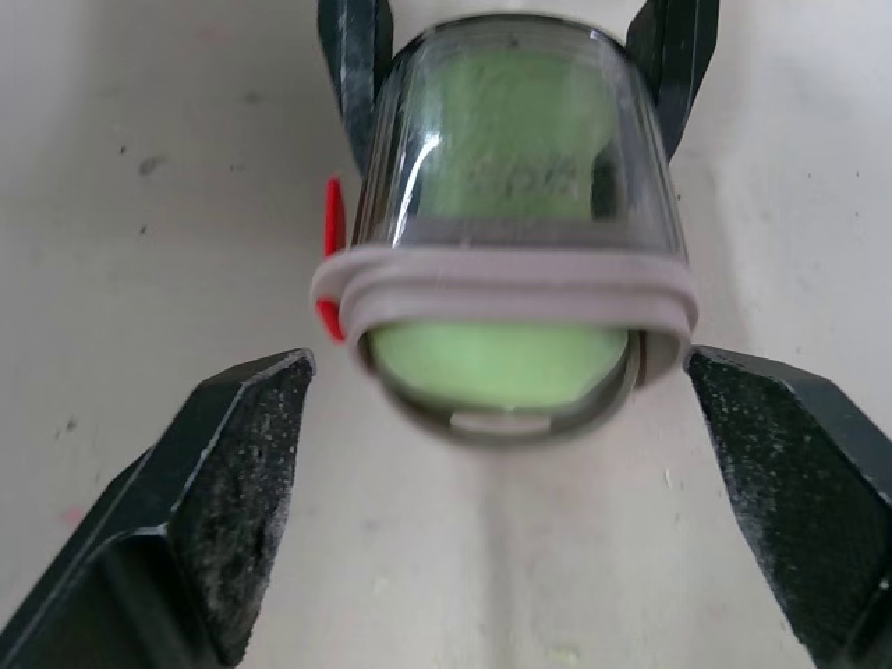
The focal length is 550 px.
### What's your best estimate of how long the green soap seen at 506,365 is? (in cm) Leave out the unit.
4.1

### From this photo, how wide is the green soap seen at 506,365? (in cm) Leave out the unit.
1.4

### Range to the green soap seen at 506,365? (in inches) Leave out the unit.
3.7

